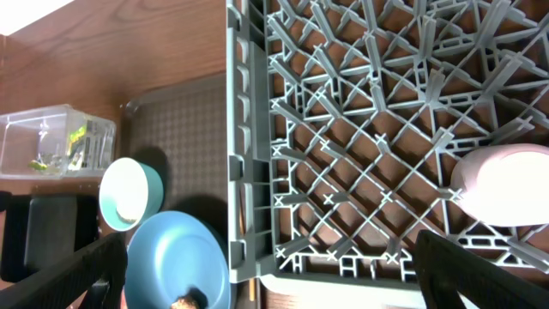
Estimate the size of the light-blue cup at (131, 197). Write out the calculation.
True size: about 11.6 cm
Edge pixels: (131, 159), (131, 227)
Size in pixels = 227 - 159 = 68 px
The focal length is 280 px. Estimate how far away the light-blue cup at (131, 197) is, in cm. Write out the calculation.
Depth = focal length * true size / size in pixels = 280 * 11.6 / 68 = 47.8 cm
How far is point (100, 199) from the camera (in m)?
0.485
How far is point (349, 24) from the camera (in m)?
0.372
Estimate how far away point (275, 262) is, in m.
0.363
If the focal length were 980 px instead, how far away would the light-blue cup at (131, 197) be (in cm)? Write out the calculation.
Depth = focal length * true size / size in pixels = 980 * 11.6 / 68 = 167.2 cm
